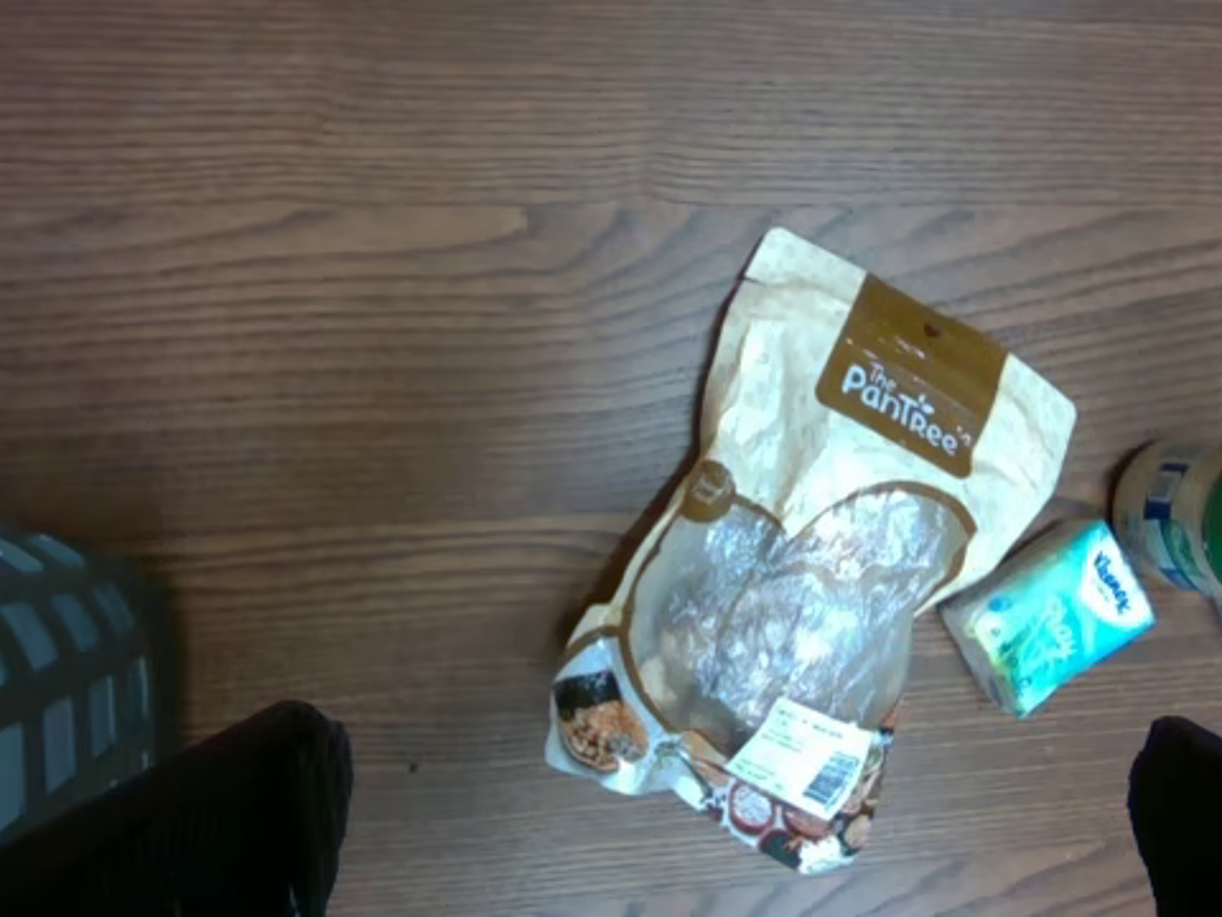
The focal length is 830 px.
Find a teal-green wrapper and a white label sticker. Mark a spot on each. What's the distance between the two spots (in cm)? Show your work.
Teal-green wrapper: pixel (1055, 610), depth ≈ 33.1 cm
White label sticker: pixel (800, 760), depth ≈ 30.6 cm
Gap across the image ≈ 11.6 cm
Depth gap = 33.1 − 30.6 = 2.5 cm
Distance = √(gap across the image² + depth gap²) = √(11.6² + 2.5²) = 11.9 cm
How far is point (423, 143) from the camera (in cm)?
31.9
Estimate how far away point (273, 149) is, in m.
0.311
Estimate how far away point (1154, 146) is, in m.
0.366
